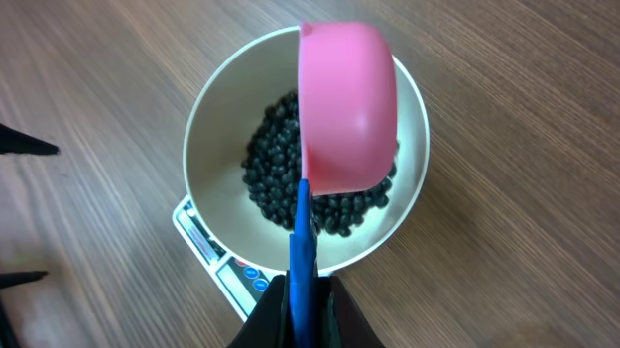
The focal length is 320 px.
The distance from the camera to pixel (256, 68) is 250 mm.
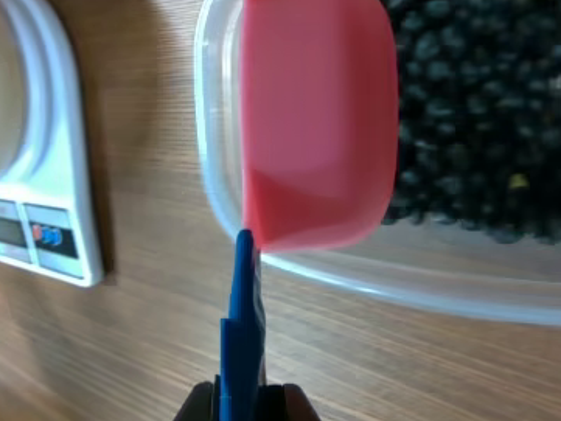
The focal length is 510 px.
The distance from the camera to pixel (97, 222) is 367 mm.
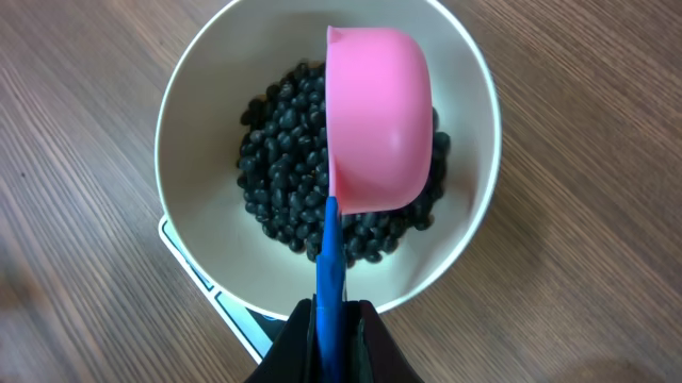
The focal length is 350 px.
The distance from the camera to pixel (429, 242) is 177 mm.
